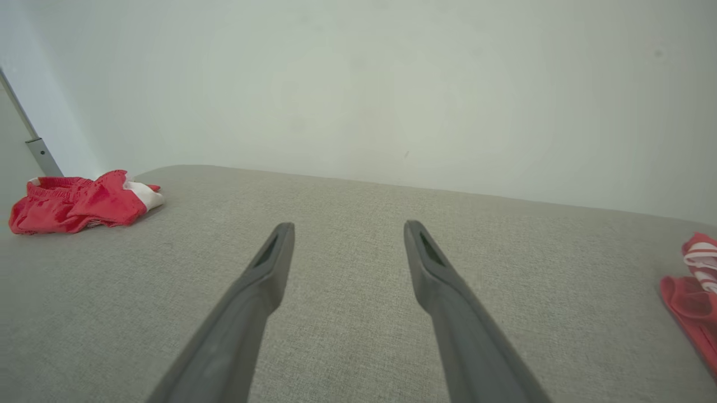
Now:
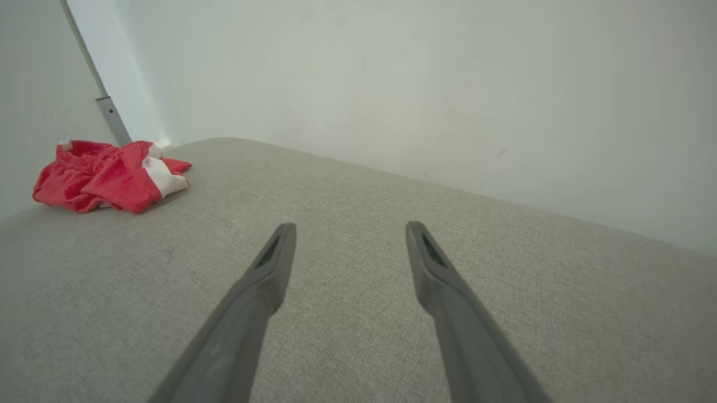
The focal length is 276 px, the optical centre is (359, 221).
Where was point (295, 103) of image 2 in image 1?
[238, 131]
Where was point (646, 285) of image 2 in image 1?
[480, 216]
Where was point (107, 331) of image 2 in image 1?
[138, 294]
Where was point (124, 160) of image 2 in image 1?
[106, 186]
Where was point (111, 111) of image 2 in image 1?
[42, 152]
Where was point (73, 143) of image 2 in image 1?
[40, 179]
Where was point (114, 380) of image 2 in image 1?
[157, 316]
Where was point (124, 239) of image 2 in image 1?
[124, 243]
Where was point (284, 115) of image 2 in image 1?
[228, 142]
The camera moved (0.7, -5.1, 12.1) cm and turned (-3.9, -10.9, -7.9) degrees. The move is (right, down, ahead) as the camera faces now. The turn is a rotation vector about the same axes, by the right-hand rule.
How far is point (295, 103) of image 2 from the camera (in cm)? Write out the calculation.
Match in image 1: (238, 131)
Lens distortion: small
Corrected for the turn = (238, 131) rotated by (3.9, 10.9, 7.9) degrees = (308, 104)
Parallax in x = 308 - 295 = 13 px
Pixels from centre = 308 - 359 = -51 px
Depth = (focal length * move right - pixels from centre * move ahead) / parallax = (276 * 0.7 - (-51) * 12.1) / 13 = (193.2 - (-617.1)) / 13 = 810.3 / 13 = 62.3 cm
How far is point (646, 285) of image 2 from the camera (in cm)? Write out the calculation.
Match in image 1: (480, 216)
Lens distortion: too large to triangulate
Estimated depth: about 19.4 cm
